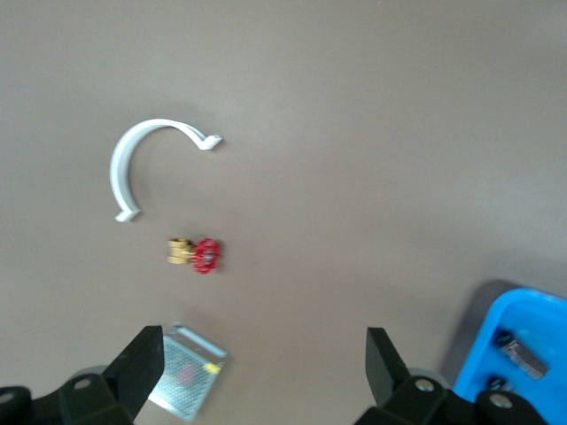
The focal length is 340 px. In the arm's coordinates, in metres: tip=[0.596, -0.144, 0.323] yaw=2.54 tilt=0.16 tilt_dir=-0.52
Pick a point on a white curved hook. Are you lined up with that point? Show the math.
White curved hook: at (125, 148)
Spot straight below the gripper: (316, 236)
Gap right in the picture ≈ -0.279 m
Gap up in the picture ≈ 0.132 m
Picture right, in the arm's axes = (cos(yaw), sin(yaw)) = (cos(2.54), sin(2.54)) = (-0.824, 0.566)
Picture up, in the arm's axes = (-sin(yaw), cos(yaw)) = (-0.566, -0.824)
Move = gap right × picture right + gap up × picture up = -0.279 × (-0.824, 0.566) + 0.132 × (-0.566, -0.824) = (0.155, -0.267) m
New position = tip + move = (0.596, -0.144) + (0.155, -0.267) = (0.751, -0.411) m
Length of the move = √(0.155² + (-0.267)²) = 0.309 m
Lined up (within 0.02 m)? 0.309 ≥ 0.02, so no
